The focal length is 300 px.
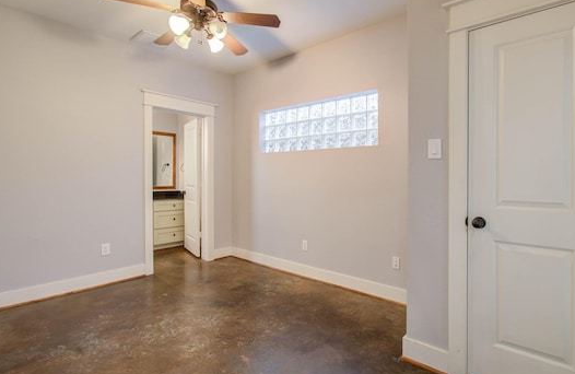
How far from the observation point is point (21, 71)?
289 cm

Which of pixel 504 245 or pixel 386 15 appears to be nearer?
pixel 504 245

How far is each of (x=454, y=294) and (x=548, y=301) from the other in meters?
0.42

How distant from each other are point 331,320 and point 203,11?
255cm

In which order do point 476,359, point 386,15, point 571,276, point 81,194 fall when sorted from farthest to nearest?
point 81,194, point 386,15, point 476,359, point 571,276

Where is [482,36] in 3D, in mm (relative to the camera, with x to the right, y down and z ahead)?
(1065, -820, 1552)

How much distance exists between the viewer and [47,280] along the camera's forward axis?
10.1 feet

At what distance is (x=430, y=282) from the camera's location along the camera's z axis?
5.88 feet

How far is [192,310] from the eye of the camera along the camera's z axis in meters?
2.74

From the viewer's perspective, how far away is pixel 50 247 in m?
3.08

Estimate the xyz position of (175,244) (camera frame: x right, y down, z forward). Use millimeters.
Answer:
(-1885, 967, 5307)

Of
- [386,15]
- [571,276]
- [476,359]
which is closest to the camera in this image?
[571,276]

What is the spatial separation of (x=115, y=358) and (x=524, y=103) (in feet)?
9.26

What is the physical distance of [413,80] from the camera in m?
1.81

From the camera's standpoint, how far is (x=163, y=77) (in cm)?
374

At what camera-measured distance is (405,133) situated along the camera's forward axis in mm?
2691

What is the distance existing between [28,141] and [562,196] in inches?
159

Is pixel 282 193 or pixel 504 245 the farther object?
pixel 282 193

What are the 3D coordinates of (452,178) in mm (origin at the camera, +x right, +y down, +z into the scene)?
(946, -49, 1665)

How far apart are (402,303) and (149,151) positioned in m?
3.20

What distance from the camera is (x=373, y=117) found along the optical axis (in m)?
2.98

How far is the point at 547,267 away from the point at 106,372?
2.50 metres

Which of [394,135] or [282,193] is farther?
[282,193]
